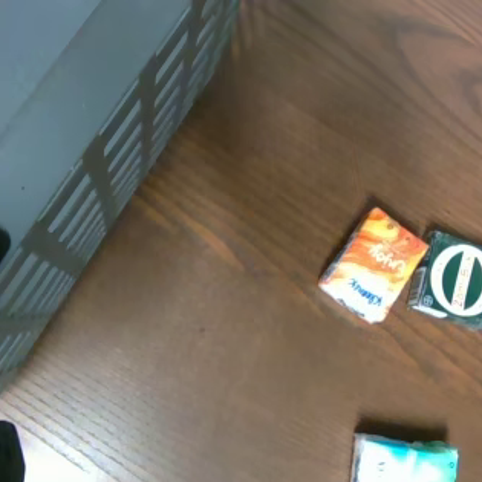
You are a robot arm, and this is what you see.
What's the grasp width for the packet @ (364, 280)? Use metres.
0.051 m
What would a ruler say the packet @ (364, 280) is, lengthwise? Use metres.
0.074 m
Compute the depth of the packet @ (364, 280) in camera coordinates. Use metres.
0.367 m
